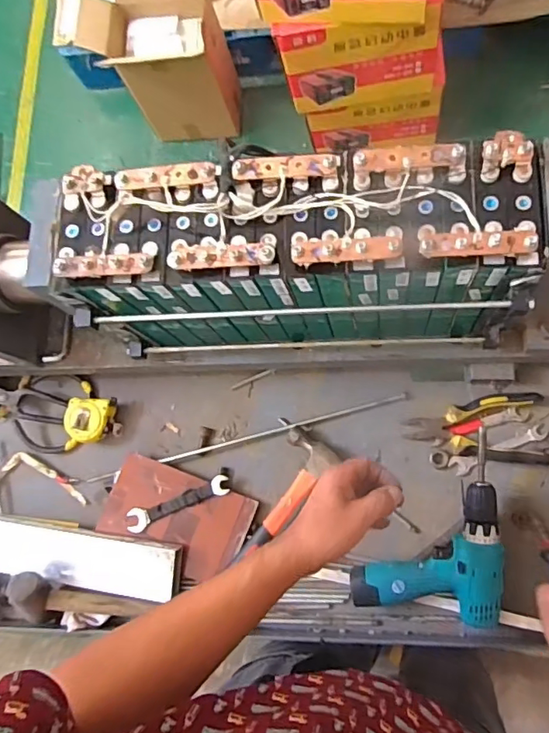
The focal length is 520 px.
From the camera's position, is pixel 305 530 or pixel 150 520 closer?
pixel 305 530

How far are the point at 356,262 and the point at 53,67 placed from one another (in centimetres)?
169.4

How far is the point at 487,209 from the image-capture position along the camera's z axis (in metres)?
0.503

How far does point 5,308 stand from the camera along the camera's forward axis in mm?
668

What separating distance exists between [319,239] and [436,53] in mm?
1016

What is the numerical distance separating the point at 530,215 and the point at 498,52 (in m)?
1.401

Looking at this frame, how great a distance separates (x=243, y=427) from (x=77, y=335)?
10.91 inches

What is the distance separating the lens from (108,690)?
38.7 cm

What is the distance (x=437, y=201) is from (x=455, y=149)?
1.96 inches

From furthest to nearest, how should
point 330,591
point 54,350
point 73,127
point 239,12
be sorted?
point 73,127 → point 239,12 → point 54,350 → point 330,591

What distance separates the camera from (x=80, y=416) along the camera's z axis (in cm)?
81.5

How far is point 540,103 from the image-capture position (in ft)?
5.193

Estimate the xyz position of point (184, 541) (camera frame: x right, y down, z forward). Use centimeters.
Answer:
(-13.0, 25.5, 76.1)

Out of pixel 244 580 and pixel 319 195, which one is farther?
pixel 319 195

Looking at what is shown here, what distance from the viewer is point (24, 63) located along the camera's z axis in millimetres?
1949

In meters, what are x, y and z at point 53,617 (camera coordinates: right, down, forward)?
(-0.321, 0.368, 0.773)

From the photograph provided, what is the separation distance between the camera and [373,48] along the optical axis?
1.228m

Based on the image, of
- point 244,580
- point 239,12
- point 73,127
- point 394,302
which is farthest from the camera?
point 73,127

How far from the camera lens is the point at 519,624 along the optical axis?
673 millimetres

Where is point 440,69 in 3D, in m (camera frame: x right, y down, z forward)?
(0.413, -0.731, 1.315)

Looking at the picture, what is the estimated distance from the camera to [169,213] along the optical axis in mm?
570

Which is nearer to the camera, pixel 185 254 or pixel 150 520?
pixel 185 254

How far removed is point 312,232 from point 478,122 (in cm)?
138.2
